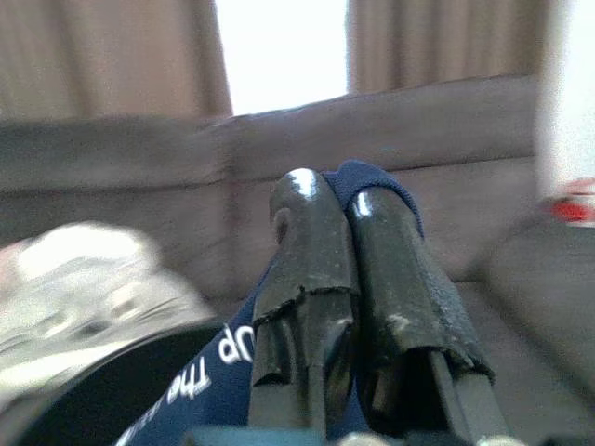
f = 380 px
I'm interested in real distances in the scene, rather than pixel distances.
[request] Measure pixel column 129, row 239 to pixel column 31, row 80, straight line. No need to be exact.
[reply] 525 millimetres.
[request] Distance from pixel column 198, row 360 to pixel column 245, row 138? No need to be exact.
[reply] 944 millimetres.
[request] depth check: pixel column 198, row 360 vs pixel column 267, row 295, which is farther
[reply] Pixel column 198, row 360.
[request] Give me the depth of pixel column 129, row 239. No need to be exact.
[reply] 904 millimetres.
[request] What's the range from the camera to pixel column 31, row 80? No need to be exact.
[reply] 998 millimetres.
